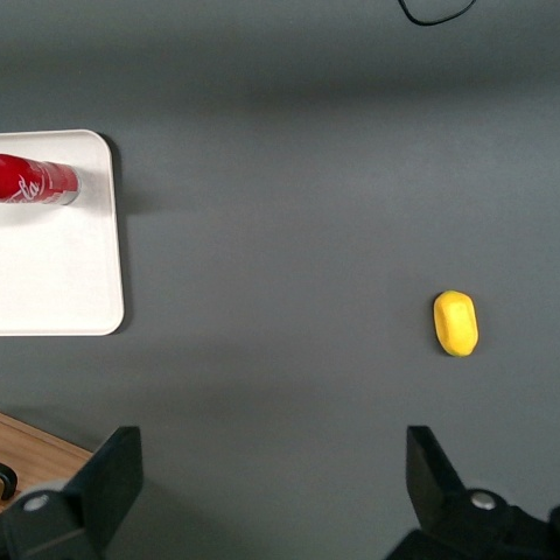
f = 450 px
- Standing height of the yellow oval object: 4 cm.
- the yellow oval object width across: 5 cm.
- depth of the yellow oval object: 53 cm.
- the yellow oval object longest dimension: 8 cm.
